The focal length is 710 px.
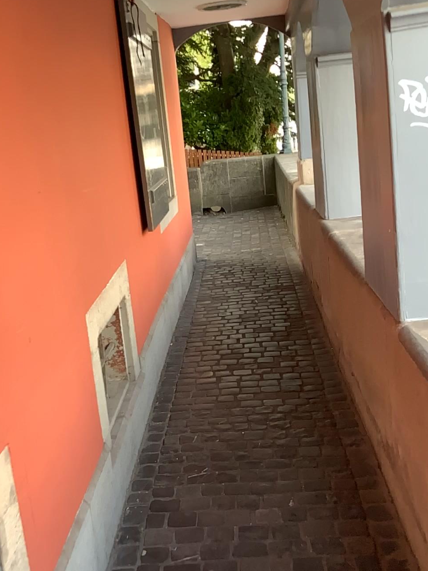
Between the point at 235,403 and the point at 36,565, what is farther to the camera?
the point at 235,403

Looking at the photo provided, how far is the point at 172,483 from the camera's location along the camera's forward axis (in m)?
2.82

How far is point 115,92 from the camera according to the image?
3399mm

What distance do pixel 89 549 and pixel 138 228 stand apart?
203 centimetres

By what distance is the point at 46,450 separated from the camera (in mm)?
1878

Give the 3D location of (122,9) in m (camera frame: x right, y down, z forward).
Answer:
(-0.48, -1.44, 3.68)

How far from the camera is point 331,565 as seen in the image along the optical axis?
2244 mm

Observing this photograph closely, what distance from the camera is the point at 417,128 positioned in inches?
83.3

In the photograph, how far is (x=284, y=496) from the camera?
266 centimetres

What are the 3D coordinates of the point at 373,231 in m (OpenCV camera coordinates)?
(0.53, -0.18, 2.37)

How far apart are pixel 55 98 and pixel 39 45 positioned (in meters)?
0.20

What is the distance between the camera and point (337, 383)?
3646 mm

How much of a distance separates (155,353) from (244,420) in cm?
112

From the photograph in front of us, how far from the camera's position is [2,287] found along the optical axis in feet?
5.42

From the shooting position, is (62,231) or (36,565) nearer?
(36,565)

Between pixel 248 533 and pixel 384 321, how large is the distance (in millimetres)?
867

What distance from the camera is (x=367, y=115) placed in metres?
2.25

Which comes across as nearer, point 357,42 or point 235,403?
point 357,42

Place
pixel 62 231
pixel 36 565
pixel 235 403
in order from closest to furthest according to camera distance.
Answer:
pixel 36 565, pixel 62 231, pixel 235 403

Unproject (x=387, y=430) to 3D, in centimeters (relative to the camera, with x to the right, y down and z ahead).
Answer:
(60, 50, 247)

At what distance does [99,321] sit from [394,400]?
1.13 metres

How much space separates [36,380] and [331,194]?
288 cm

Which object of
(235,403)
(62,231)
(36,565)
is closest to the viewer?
(36,565)
